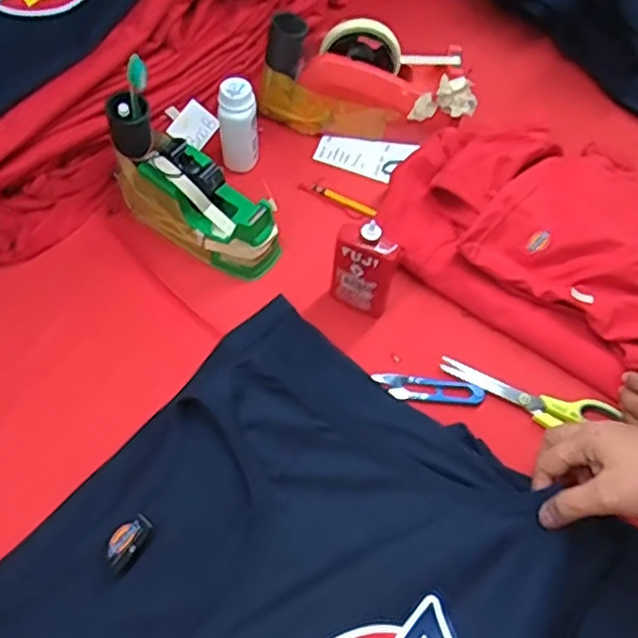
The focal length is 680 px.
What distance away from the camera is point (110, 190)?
0.738 metres

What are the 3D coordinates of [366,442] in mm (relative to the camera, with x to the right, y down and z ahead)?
(40, 105, 574)

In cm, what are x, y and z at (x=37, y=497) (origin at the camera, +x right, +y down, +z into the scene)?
(-23.1, 14.6, 55.6)

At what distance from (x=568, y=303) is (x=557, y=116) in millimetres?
258

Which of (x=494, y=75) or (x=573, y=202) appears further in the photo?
(x=494, y=75)

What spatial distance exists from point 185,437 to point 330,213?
30.2 cm

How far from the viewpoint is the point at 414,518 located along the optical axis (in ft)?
1.806

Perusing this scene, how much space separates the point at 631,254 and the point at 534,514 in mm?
293

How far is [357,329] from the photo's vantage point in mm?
658

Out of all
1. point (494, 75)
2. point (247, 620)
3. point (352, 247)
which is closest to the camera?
point (247, 620)

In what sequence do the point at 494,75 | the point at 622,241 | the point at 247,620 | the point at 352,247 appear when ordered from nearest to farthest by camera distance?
the point at 247,620, the point at 352,247, the point at 622,241, the point at 494,75

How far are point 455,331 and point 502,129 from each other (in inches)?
11.60

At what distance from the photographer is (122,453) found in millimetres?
554

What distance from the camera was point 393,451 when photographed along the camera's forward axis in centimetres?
57.3

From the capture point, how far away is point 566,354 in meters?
0.645

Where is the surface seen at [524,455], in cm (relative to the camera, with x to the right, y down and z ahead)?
(18.1, 12.0, 59.1)

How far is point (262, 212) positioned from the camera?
0.653m

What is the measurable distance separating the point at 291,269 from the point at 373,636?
1.165 ft

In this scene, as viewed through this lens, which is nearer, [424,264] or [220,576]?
[220,576]

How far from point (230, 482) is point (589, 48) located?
2.248 feet

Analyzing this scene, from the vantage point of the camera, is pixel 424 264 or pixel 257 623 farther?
pixel 424 264

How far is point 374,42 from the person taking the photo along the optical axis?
0.737 meters

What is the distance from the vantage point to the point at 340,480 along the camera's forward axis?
56.0 cm
